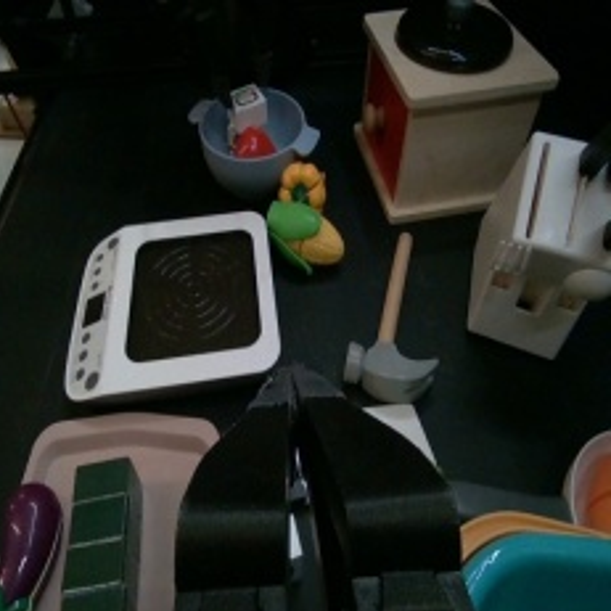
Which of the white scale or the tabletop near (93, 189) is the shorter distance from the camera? the white scale
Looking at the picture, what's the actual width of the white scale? 0.18 m
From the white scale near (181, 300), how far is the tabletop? 0.22 m
